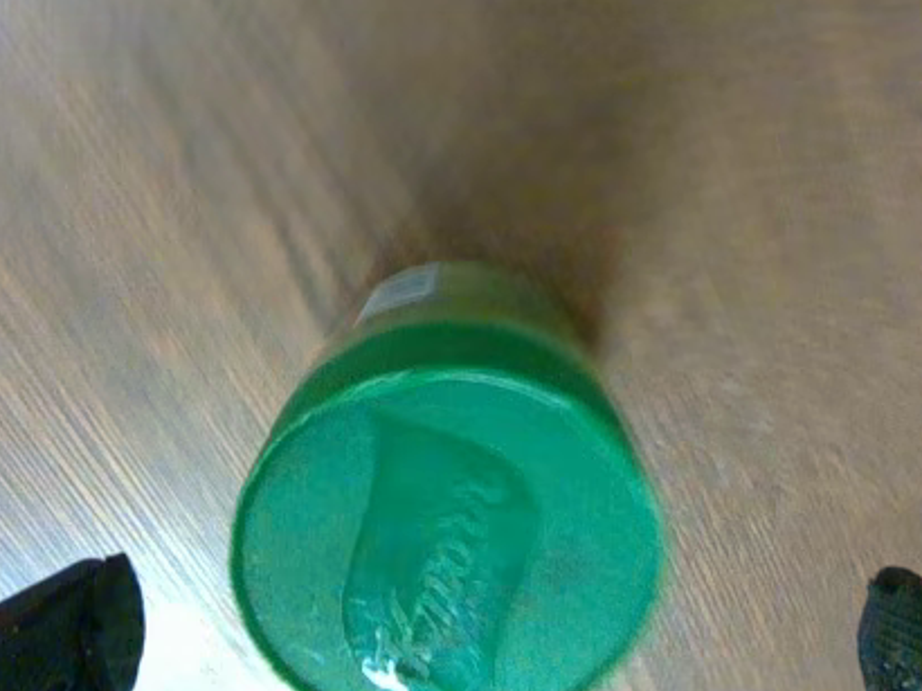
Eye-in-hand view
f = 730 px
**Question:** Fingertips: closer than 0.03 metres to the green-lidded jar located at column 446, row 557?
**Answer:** Yes.

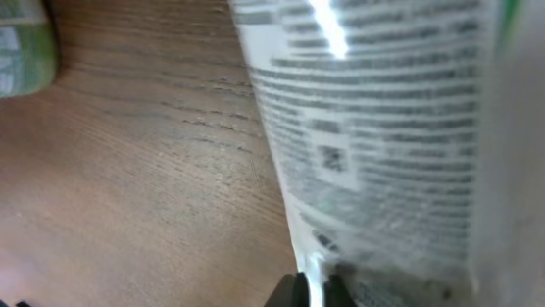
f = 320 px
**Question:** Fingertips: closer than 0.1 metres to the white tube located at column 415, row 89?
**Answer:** Yes.

